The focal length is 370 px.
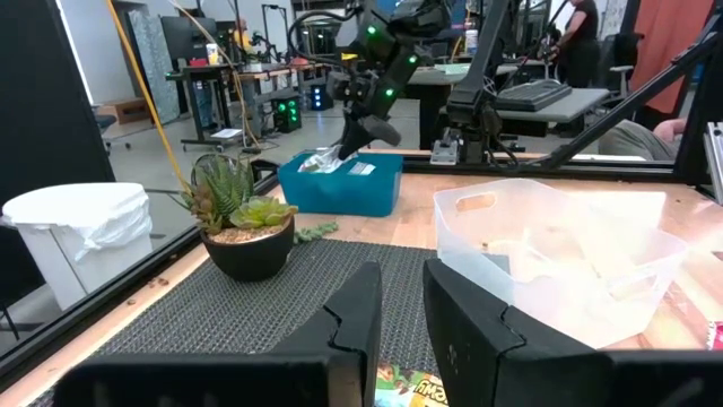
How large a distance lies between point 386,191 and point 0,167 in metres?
2.031

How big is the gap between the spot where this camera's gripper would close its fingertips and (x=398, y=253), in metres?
0.347

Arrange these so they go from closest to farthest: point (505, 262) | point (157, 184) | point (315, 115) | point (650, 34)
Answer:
point (505, 262)
point (157, 184)
point (650, 34)
point (315, 115)

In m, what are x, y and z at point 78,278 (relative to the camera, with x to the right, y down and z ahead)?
(-1.064, 0.266, 1.345)

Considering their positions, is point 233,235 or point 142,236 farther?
point 142,236

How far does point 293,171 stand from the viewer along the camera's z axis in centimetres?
61.1

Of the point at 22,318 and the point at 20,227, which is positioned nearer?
the point at 20,227

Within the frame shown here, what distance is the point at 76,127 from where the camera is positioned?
1.982 m

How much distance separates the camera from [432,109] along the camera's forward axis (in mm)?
1160

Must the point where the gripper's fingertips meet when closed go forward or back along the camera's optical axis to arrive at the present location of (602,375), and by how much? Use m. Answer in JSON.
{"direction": "back", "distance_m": 0.073}

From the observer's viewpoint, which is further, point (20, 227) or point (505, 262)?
point (20, 227)

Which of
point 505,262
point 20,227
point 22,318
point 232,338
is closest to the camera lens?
point 232,338

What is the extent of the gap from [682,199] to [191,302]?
0.716 m

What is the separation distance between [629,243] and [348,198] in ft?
1.142

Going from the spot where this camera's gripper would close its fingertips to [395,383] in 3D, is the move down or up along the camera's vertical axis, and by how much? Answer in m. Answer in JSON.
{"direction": "down", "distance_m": 0.112}

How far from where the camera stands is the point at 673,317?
0.332m

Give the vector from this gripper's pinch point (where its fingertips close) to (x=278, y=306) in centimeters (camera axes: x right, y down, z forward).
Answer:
(-9.6, 8.1, 25.6)

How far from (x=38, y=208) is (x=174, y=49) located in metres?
2.799

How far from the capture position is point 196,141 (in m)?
4.130

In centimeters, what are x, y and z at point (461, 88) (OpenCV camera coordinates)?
(18.0, -22.0, 67.9)

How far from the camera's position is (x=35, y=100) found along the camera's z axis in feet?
5.880

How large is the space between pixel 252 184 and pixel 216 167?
0.045 metres

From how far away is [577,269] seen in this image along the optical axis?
1.335ft

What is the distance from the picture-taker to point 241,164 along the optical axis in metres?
0.416

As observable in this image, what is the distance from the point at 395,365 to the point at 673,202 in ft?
1.795

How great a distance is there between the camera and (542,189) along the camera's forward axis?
0.429 meters

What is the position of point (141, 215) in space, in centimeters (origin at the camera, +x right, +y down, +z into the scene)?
(-85.9, 3.2, 140.0)
